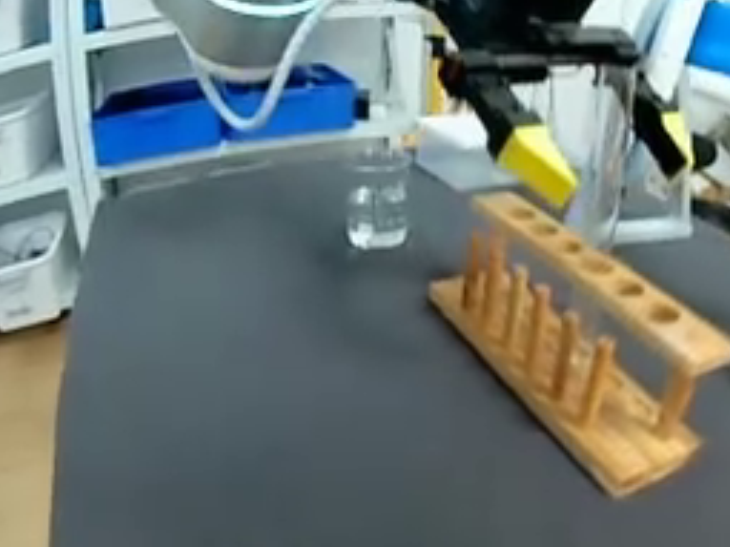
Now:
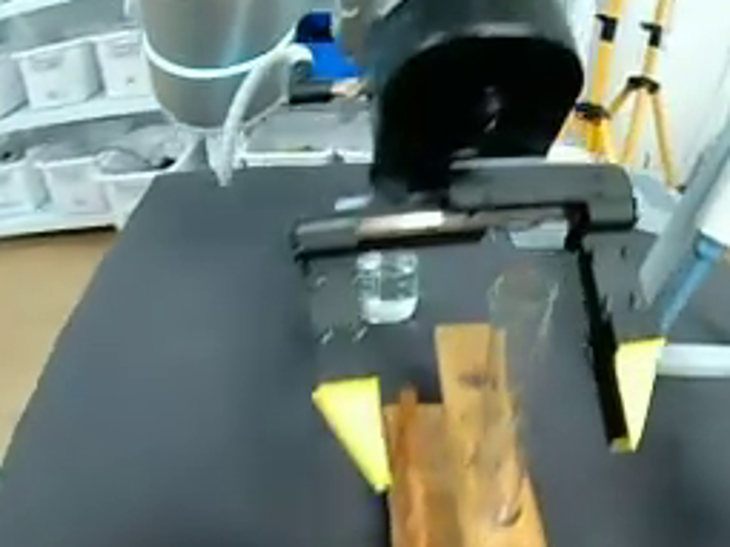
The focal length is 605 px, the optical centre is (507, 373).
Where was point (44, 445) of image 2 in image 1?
[102, 390]
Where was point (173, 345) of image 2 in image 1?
[201, 294]
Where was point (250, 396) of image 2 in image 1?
[301, 309]
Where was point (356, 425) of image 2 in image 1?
[547, 149]
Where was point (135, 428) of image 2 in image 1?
[200, 353]
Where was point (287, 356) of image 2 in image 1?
[318, 279]
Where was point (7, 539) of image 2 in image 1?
[93, 474]
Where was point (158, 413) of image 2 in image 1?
[217, 339]
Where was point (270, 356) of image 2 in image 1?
[302, 282]
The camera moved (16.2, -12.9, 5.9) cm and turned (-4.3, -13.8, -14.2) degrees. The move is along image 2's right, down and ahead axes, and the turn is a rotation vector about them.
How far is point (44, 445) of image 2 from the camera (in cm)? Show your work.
Match in image 1: (102, 390)
Lens distortion: too large to triangulate
Depth ≈ 35.0 cm
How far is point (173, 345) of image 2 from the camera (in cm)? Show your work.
Match in image 1: (201, 294)
Lens distortion: too large to triangulate
Depth ≈ 44.9 cm
